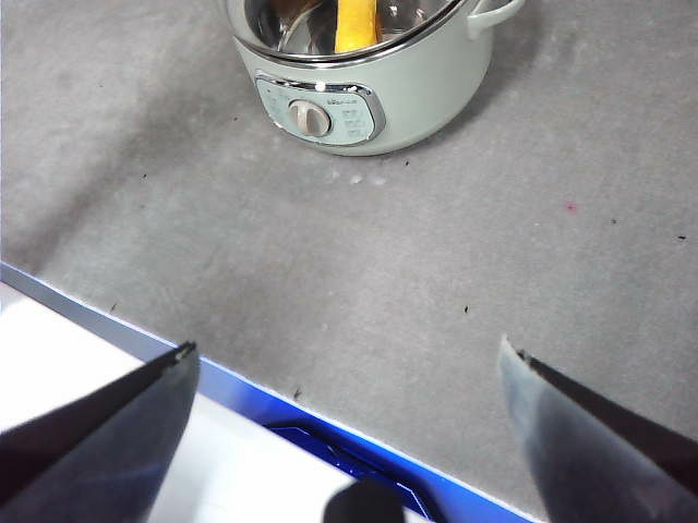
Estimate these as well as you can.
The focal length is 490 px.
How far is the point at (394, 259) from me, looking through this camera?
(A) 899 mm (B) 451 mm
B
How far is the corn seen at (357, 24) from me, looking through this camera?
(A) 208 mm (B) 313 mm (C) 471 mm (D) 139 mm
C
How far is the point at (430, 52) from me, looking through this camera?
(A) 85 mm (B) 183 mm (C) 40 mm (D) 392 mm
D
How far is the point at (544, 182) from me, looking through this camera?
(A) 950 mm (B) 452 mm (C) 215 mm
B
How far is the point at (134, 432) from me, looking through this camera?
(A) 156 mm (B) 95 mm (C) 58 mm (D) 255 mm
B
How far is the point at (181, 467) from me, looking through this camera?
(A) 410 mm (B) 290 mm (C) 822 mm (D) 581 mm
A
